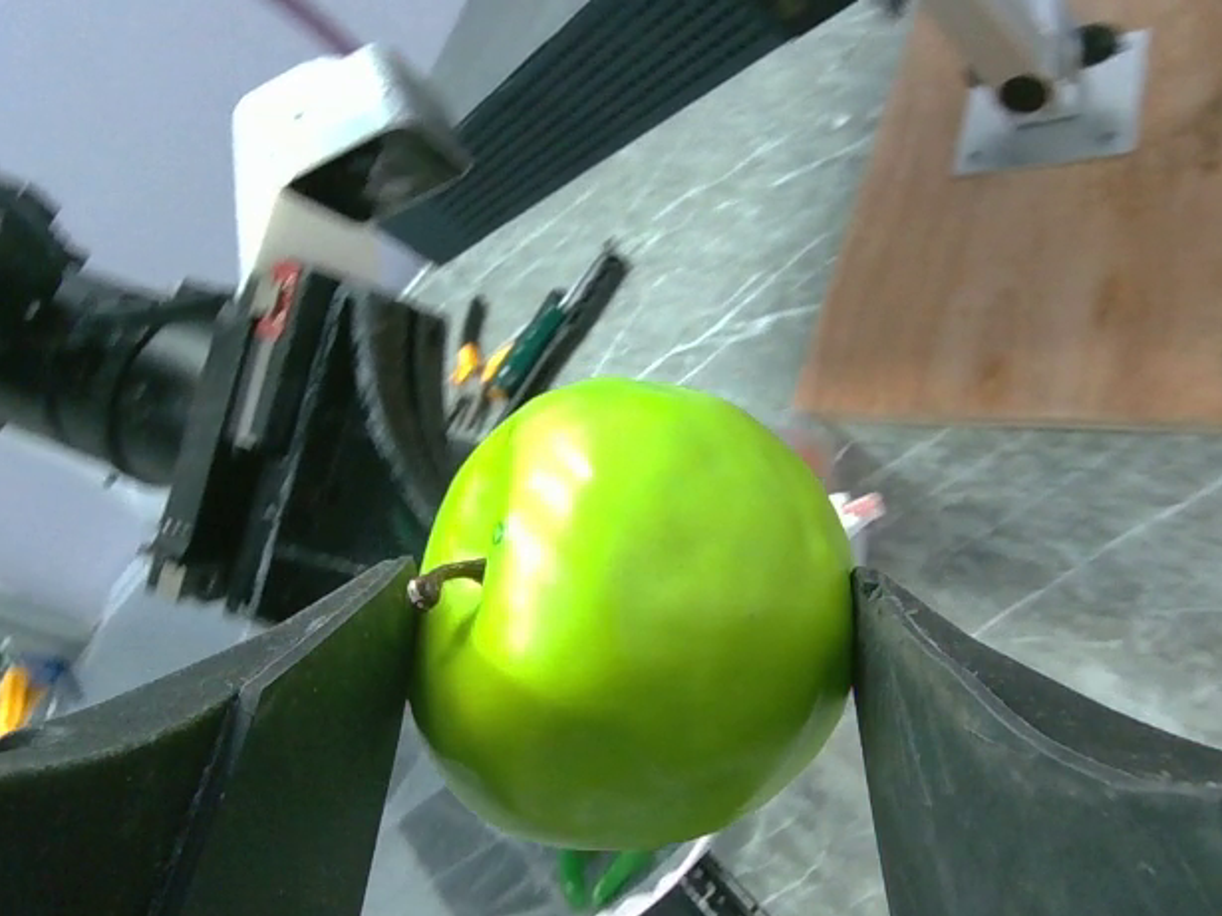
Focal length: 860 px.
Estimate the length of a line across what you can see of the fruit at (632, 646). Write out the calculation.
True span ≈ 7.2 cm
Opposite edges: (625, 848), (642, 383)
Span in the image = √((642 - 625)² + (848 - 383)²) = 465 px
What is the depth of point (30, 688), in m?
0.79
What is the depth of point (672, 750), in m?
0.12
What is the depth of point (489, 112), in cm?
29.2
